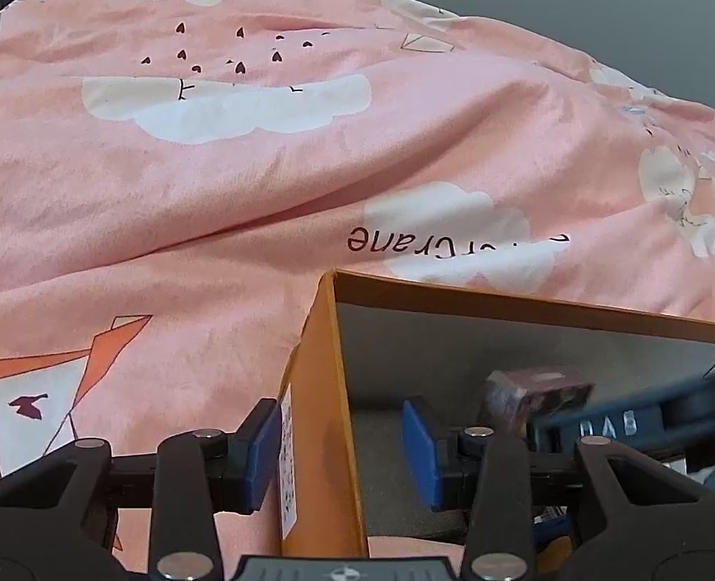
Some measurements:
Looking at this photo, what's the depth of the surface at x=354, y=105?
16.1 in.
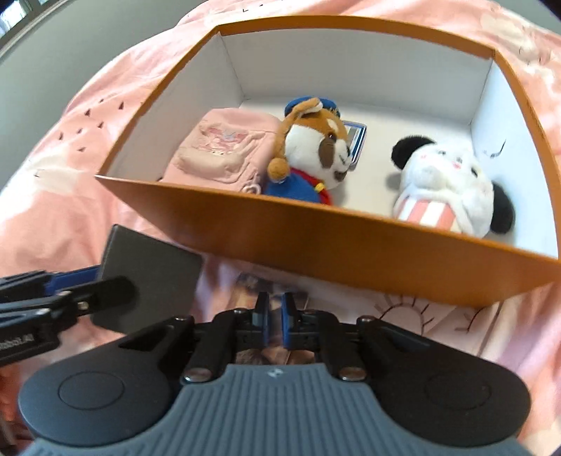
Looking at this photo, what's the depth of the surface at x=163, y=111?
7.2 in.
